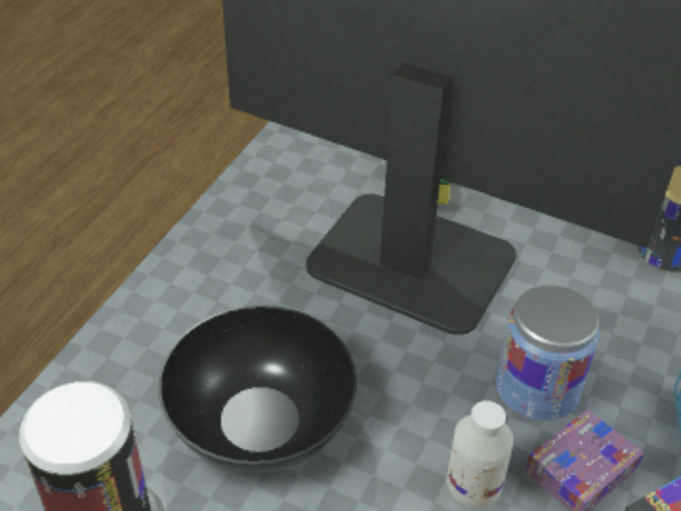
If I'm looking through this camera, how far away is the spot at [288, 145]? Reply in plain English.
Around 1.32m.
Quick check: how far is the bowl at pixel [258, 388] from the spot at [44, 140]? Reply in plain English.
Approximately 1.93m.
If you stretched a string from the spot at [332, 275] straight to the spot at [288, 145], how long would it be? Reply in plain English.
About 0.27m, straight-line.
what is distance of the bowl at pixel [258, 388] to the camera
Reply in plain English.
The depth is 1.01m.
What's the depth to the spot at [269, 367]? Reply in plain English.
Close to 1.02m.
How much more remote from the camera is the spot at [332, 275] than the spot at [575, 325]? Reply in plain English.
Depth difference is 0.20m.
